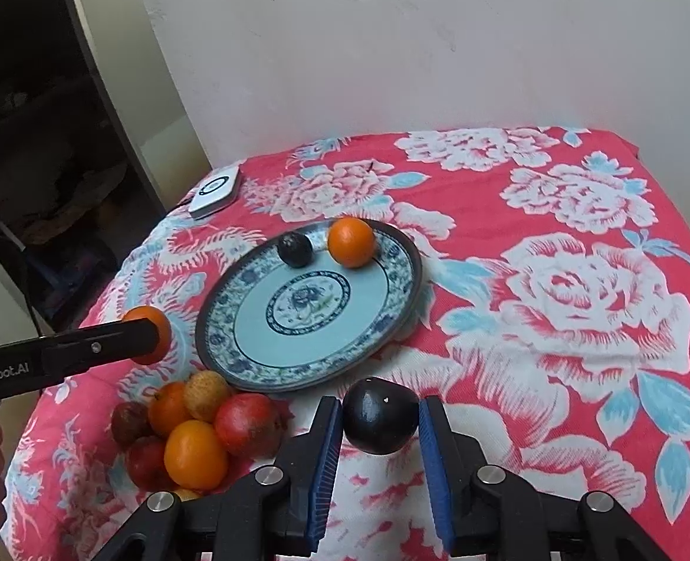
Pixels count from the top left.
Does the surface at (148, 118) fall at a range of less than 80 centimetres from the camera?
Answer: nope
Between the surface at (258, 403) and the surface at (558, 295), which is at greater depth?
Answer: the surface at (558, 295)
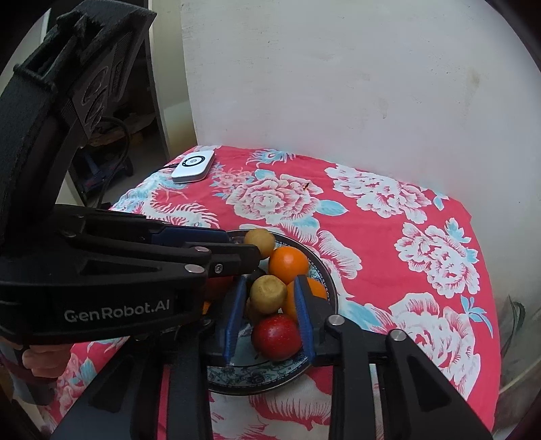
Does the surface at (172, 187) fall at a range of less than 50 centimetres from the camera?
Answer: yep
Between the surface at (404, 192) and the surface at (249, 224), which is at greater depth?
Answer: the surface at (404, 192)
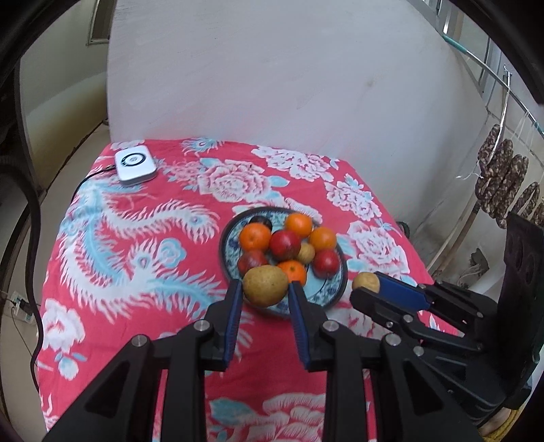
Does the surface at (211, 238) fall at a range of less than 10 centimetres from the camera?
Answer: nope
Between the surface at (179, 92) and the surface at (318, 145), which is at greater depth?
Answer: the surface at (318, 145)
